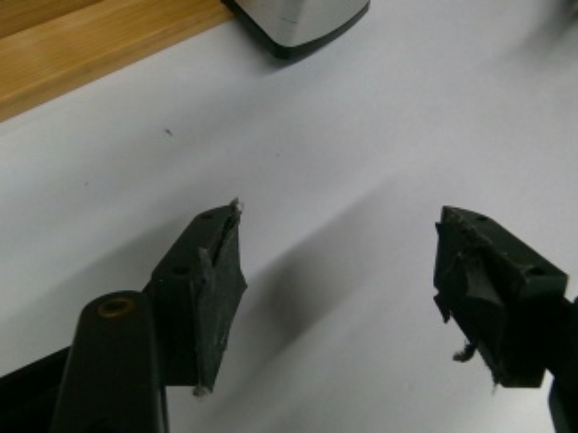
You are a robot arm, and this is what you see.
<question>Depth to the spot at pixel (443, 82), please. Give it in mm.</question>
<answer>The camera is 173 millimeters from the spot at pixel (443, 82).</answer>
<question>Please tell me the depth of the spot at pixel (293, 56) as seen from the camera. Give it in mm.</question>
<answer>It's about 151 millimeters away.</answer>
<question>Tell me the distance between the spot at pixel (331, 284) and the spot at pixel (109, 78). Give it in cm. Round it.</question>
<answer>approx 11 centimeters</answer>
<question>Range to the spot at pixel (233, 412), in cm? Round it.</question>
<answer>Somewhere near 12 centimeters.</answer>
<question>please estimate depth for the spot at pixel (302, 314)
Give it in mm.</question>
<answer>About 135 millimeters.</answer>
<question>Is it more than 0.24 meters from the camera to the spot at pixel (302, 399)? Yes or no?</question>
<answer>no</answer>
